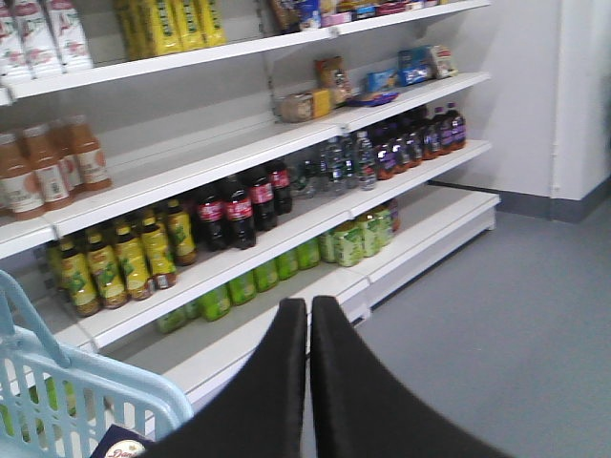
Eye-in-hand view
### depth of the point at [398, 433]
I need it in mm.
63

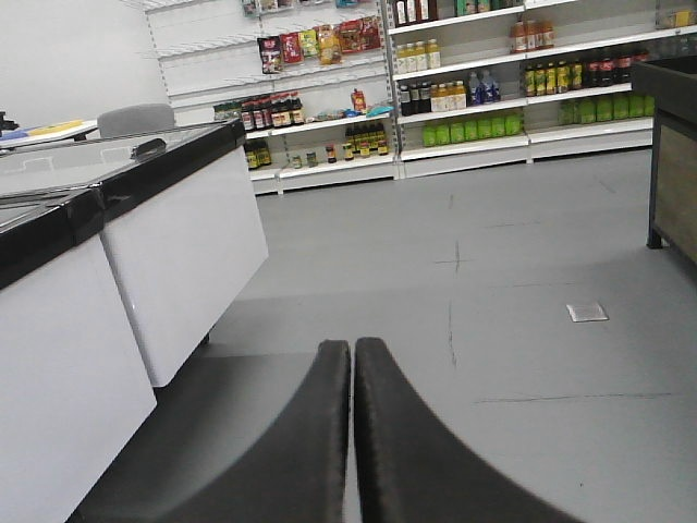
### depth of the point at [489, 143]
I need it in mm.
3859

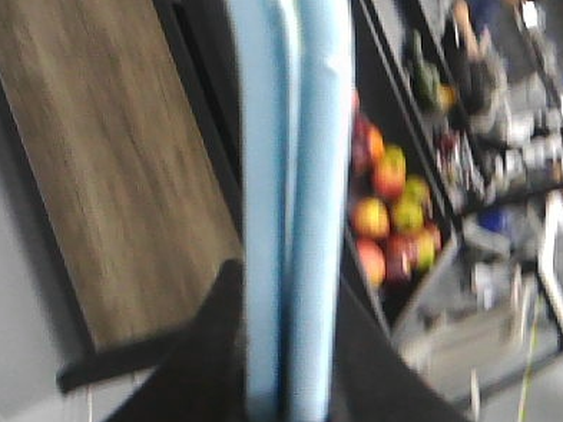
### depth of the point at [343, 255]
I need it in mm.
1181

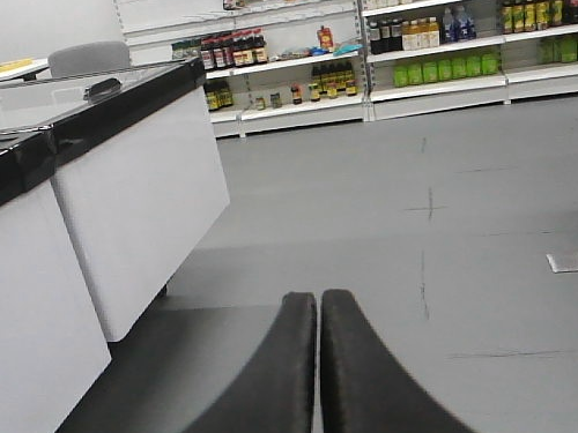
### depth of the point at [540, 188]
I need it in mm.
2405

